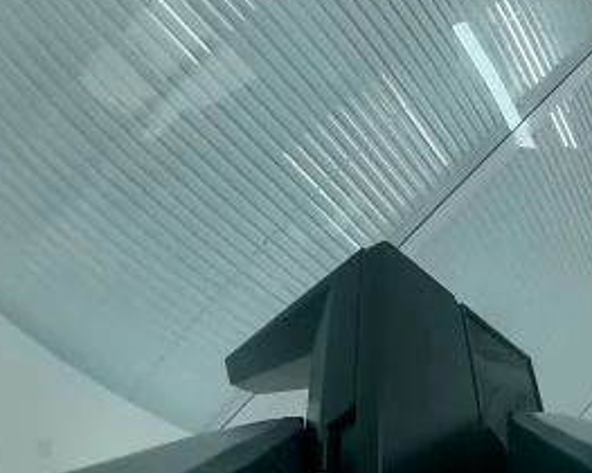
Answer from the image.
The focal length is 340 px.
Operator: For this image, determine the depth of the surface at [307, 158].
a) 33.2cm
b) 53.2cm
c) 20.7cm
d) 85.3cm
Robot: b) 53.2cm
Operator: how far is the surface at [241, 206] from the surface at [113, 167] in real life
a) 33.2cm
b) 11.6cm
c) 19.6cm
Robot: c) 19.6cm
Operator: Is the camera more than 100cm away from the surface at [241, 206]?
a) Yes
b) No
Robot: b) No
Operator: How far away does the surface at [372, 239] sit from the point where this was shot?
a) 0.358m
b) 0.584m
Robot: b) 0.584m
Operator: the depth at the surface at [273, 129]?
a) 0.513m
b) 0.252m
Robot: a) 0.513m
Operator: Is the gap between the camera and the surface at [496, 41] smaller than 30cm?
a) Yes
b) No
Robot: b) No
